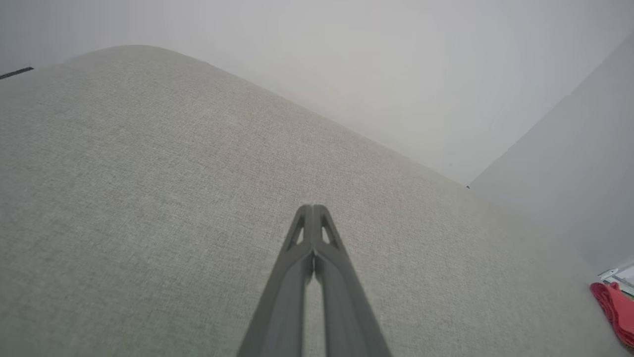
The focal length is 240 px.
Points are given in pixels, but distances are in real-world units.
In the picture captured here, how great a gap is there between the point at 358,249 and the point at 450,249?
0.136 metres

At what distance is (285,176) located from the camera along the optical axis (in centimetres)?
26.5

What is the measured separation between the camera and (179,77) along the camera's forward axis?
0.346 metres

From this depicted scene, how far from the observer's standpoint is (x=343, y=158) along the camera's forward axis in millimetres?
338

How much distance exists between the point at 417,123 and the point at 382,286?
0.559m

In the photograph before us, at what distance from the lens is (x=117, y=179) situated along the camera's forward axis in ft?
0.626

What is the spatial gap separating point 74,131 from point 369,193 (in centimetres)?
30.7

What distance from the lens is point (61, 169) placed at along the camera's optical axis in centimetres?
17.9

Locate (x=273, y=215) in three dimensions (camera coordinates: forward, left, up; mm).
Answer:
(223, 40, -42)

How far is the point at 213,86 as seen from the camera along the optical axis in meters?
0.361

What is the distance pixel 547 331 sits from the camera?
10.35 inches

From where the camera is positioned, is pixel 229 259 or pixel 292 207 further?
pixel 292 207

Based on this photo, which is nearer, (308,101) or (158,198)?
(158,198)

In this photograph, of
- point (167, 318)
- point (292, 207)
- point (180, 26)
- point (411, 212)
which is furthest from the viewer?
point (180, 26)

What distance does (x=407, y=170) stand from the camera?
1.307 feet

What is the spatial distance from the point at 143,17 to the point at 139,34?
43mm

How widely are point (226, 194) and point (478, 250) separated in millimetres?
322

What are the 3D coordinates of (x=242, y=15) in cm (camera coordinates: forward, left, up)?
(55.6, 17.3, 36.1)

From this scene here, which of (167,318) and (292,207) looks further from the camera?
(292,207)

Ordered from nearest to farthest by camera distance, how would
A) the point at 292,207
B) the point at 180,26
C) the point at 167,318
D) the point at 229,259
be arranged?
the point at 167,318 → the point at 229,259 → the point at 292,207 → the point at 180,26

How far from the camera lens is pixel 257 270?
18.4 centimetres

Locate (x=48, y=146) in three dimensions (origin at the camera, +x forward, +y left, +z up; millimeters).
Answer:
(189, 223, 19)

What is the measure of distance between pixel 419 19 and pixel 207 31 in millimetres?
495
